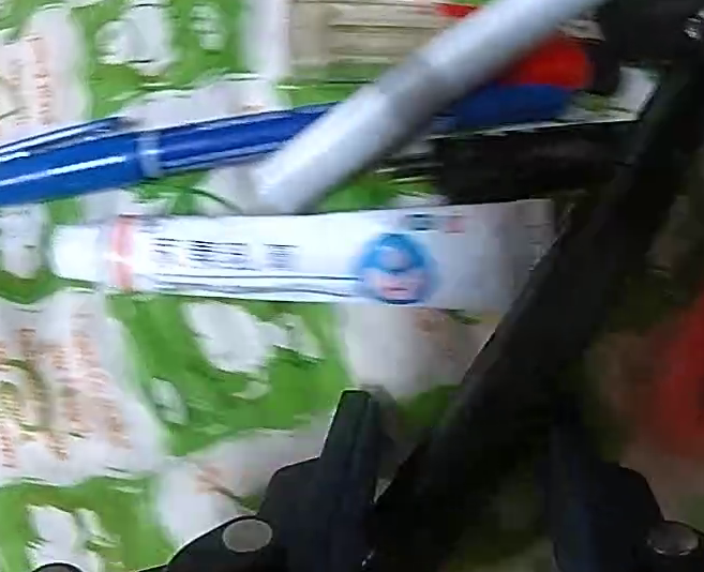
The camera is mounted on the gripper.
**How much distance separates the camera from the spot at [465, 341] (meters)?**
0.126

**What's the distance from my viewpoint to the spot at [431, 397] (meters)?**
0.125

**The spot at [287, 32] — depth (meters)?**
0.147

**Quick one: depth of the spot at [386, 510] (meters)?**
0.101

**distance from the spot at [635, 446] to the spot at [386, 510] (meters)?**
0.052

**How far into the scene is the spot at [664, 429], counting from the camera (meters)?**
0.117

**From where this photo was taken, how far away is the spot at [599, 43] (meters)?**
0.137

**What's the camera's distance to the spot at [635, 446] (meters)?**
0.117

